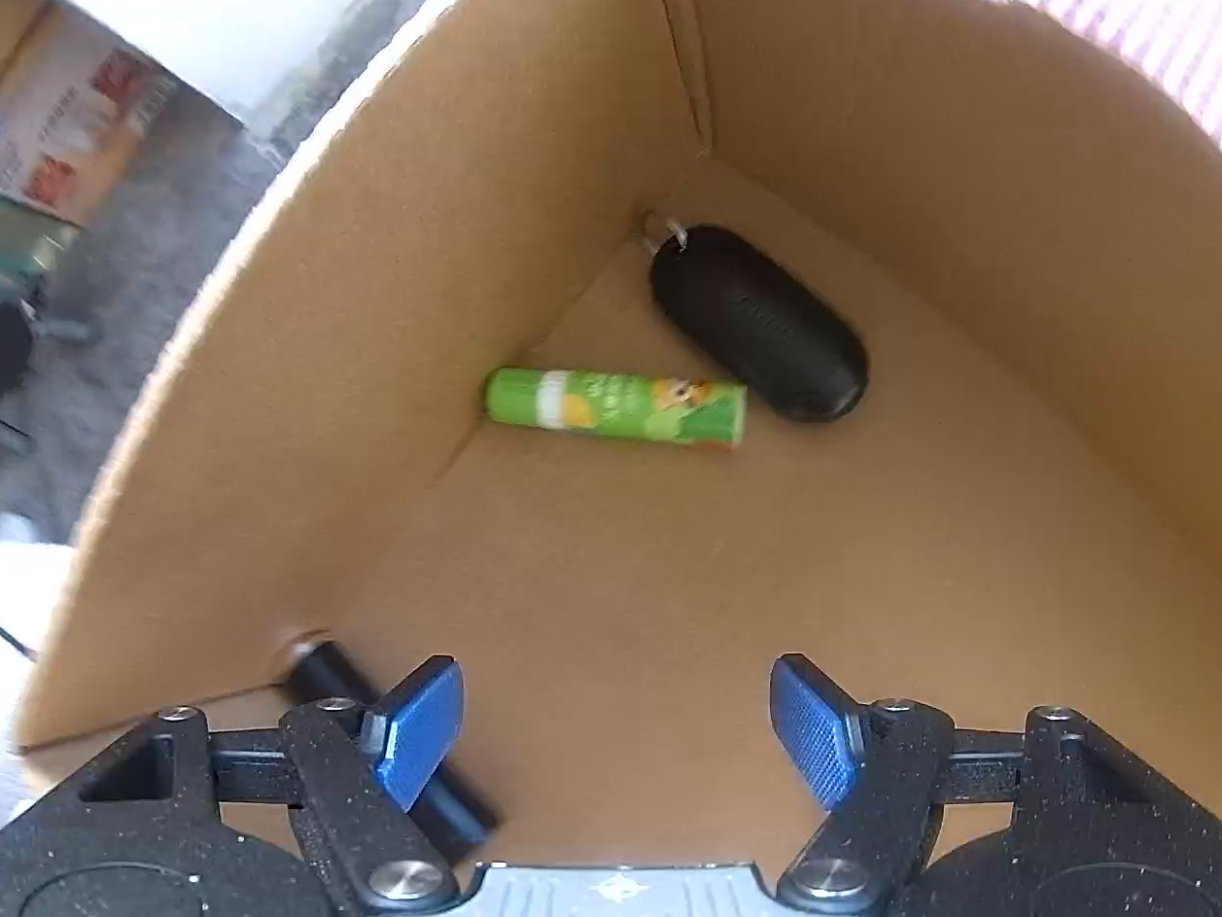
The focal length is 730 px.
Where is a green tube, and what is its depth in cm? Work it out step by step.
Pixel: (616, 406)
Edge pixels: (484, 398), (746, 415)
Apparent span = √((746 − 484)² + (415 − 398)²) = 263 px
Physical span ≈ 6.6 cm
Depth = focal length × physical span / apparent span = 730 × 6.6 / 263 = 18.3 cm
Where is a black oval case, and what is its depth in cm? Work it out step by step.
Pixel: (763, 324)
Edge pixels: (710, 362), (787, 270)
Apparent span = √((787 − 710)² + (362 − 270)²) = 120 px
Physical span ≈ 3.0 cm
Depth = focal length × physical span / apparent span = 730 × 3.0 / 120 = 18.2 cm
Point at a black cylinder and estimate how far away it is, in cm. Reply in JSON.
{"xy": [454, 812], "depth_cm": 18.3}
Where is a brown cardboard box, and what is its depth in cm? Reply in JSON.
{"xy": [450, 241], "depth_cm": 12.8}
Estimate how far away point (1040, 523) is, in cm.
16.4
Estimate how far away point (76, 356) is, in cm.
83.1
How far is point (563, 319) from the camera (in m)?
0.19
